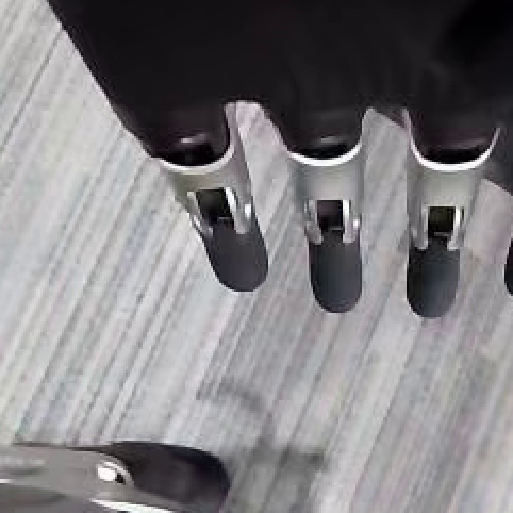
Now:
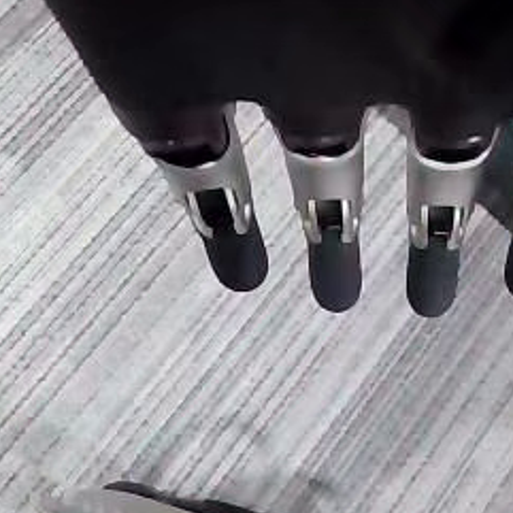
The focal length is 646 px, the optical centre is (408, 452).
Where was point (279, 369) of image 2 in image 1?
[150, 292]
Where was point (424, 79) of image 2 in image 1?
on the gripper
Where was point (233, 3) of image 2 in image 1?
on the gripper
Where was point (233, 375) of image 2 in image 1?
[102, 309]
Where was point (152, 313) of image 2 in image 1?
out of view
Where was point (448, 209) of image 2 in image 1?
on the gripper
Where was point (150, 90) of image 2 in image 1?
on the gripper
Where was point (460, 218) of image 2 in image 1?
on the gripper
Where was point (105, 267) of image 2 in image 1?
out of view
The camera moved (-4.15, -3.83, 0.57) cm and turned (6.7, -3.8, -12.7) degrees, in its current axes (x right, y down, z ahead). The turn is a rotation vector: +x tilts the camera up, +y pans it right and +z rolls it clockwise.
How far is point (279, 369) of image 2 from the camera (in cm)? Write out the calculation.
In image 1: (150, 292)
Lens distortion: small
Without the rotation = (150, 292) rotated by (-6.7, 3.8, 12.7) degrees = (235, 327)
Parallax in x = 235 - 279 = -44 px
Pixels from centre = 235 - 408 = -173 px
Depth = (focal length × move right - pixels from centre × move ahead) / parallax = (646 × (-4.15) - (-173) × 0.57) / (-44) = (-2680.9 - (-98.61)) / (-44) = -2582.29 / (-44) = 58.7 cm
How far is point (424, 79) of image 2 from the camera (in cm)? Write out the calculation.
In image 1: it moves with the camera, so can't triangulate
Depth by eye ≈ 7.5 cm
